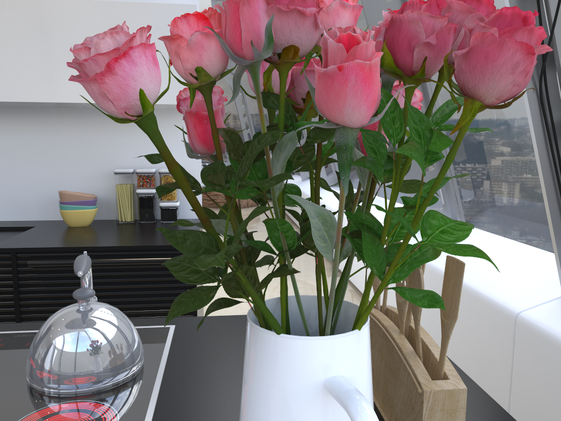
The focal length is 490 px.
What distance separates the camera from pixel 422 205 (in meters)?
0.38

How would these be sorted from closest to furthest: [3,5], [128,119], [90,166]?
[128,119] → [3,5] → [90,166]

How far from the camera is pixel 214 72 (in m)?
0.40

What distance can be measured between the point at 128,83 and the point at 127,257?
203cm

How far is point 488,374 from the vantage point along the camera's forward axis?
86.3 inches

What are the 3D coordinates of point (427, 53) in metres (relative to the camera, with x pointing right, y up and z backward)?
(0.12, 0.12, -0.39)

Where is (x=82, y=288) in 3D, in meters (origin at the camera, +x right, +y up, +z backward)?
(-0.39, -0.16, -0.97)

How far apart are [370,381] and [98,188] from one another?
2.75 meters

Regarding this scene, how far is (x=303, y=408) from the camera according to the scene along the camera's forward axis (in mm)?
422

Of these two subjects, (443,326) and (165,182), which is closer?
(443,326)

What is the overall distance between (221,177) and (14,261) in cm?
209

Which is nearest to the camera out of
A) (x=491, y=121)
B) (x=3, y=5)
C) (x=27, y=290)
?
(x=27, y=290)

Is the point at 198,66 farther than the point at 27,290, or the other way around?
the point at 27,290

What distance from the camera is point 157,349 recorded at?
1073mm

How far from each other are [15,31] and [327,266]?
12.3 feet

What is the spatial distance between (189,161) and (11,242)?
1.09m

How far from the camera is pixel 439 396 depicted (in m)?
0.66

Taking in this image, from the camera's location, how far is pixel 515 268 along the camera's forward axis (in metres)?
2.39

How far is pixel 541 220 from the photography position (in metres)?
2.54

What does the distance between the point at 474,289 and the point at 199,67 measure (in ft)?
7.36

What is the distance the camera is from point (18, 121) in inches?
111

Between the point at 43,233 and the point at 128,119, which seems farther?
the point at 43,233

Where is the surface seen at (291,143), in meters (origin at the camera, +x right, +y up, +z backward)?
(0.01, 0.06, -0.42)
